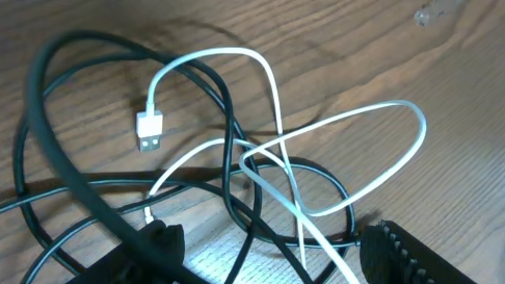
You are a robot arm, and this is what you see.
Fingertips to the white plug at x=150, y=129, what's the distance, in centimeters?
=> 13.4 cm.
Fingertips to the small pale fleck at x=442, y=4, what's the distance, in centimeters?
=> 30.8 cm.
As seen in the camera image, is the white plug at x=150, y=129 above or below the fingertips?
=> Above.
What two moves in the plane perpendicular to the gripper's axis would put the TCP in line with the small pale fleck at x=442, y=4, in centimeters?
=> Right by 15.9 cm; up by 3.1 cm.
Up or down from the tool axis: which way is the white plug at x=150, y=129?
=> Down.
